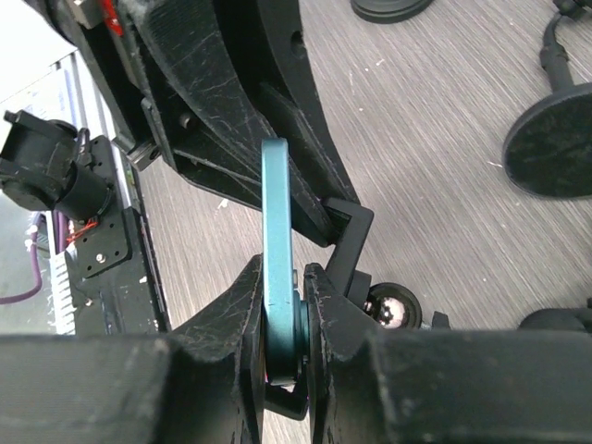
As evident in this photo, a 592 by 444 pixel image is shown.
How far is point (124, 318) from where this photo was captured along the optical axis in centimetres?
44.7

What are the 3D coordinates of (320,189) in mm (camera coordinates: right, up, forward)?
(11, 15, 180)

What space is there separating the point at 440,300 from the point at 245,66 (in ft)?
0.931

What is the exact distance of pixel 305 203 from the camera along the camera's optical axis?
165 millimetres

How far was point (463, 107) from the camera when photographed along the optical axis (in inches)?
16.47

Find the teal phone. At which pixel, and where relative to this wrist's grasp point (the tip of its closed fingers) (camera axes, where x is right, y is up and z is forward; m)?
(276, 213), offset (-0.002, 0.020, -0.044)

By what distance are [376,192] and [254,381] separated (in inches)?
13.74

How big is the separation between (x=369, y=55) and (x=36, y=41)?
20.80 inches

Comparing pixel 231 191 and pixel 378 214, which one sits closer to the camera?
pixel 231 191

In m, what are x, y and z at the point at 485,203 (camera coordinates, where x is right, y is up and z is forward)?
(0.179, 0.018, 0.377)

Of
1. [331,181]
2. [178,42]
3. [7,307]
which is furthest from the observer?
[7,307]

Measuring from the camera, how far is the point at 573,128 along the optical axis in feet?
0.985

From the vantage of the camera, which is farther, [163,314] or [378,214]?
[163,314]

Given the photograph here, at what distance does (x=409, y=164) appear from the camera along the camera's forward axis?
0.414 m

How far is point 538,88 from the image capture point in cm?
40.1

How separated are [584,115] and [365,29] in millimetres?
289

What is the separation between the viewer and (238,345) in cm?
7.1

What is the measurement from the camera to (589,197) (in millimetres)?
350
